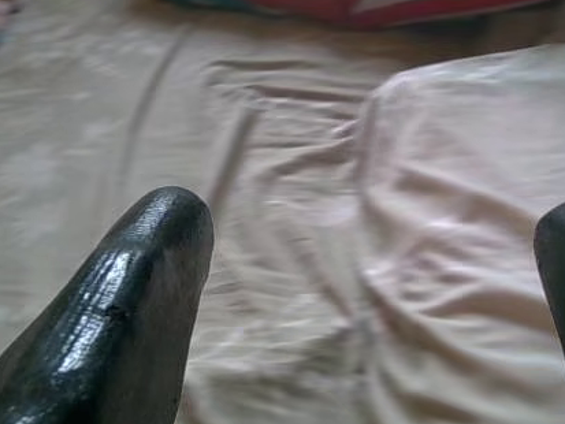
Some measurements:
Looking at the spot at (490, 318) and the spot at (339, 37), the camera sits closer to the spot at (490, 318).
For the spot at (89, 223) versus the spot at (486, 400), closer to the camera is the spot at (486, 400).
The spot at (505, 227) sits 41.4 centimeters from the camera.
Relative to the camera, the spot at (513, 153) sits at a depth of 48.0 centimeters.
The depth at the spot at (59, 80) is 87.5 centimeters.
